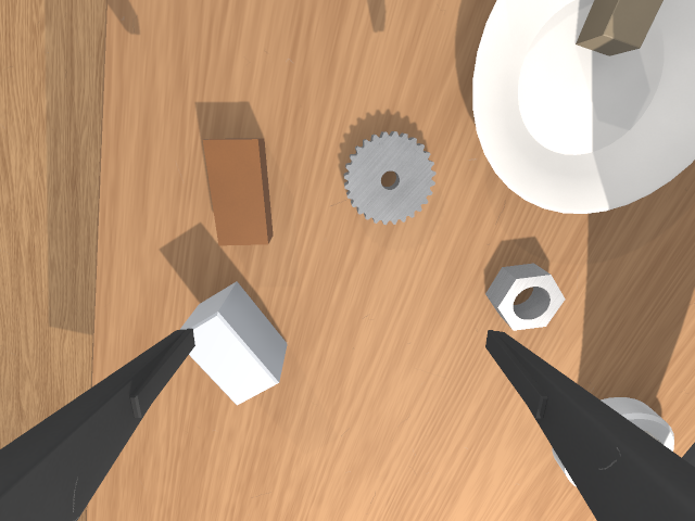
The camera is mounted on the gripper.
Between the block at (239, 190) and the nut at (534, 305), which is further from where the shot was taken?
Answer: The nut
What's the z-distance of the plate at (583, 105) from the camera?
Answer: 0.200 metres
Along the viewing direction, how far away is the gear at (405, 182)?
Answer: 0.205 metres
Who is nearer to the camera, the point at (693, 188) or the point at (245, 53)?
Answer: The point at (245, 53)
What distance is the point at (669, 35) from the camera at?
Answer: 0.188 metres
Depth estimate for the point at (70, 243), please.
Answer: 0.853 metres
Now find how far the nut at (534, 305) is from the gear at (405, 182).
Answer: 0.128 metres
